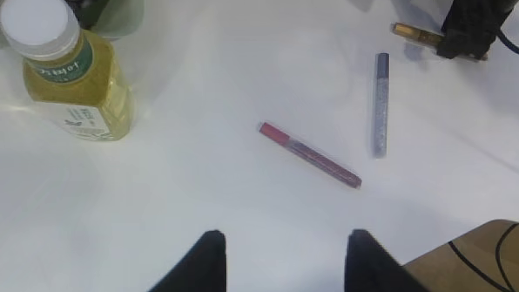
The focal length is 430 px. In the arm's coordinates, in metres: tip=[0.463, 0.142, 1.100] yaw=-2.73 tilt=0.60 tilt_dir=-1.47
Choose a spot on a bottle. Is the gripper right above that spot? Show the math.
Bottle: at (76, 86)
Going straight down, the gripper lands at: (214, 240)
Offset right in the image ≈ -0.111 m
Offset up in the image ≈ 0.110 m
Image right, in the arm's axes = (cos(yaw), sin(yaw)) = (cos(-2.73), sin(-2.73)) = (-0.916, -0.400)
Image up, in the arm's axes = (-sin(yaw), cos(yaw)) = (0.400, -0.916)
Move = offset right × image right + offset up × image up = -0.111 × (-0.916, -0.400) + 0.110 × (0.400, -0.916) = (0.146, -0.056) m
New position = tip + move = (0.463, 0.142) + (0.146, -0.056) = (0.609, 0.086) m
Distance to move = √(0.146² + (-0.056)²) = 0.156 m
Lined up (within 0.02 m)? 0.156 ≥ 0.02, so no
